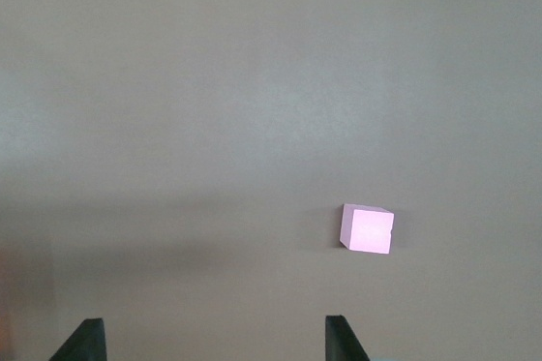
Sideways, where's the pink block seen at 367,225 compared to the fingertips? Report lengths in cm. Round it.
Answer:
20 centimeters right
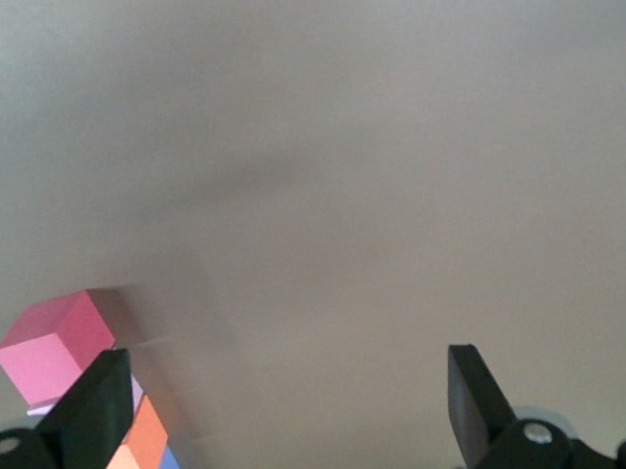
Sideways, where's the orange block seen at 134,465 compared to the fingertips? Report lengths in cm. Round it.
Answer:
16 centimeters left
